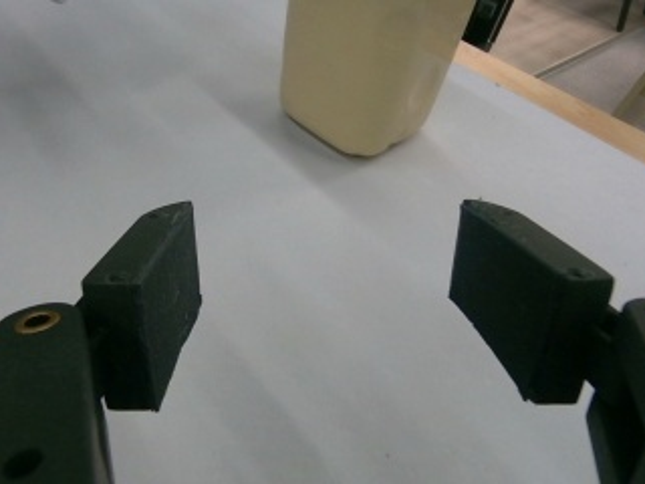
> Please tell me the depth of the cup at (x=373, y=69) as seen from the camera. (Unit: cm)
Close to 23.1 cm.
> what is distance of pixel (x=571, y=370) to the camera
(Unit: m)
Pixel (x=571, y=370) sits about 0.082 m away.
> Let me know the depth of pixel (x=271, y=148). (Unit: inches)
I'd estimate 10.7 in.
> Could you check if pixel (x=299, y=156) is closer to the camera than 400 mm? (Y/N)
Y
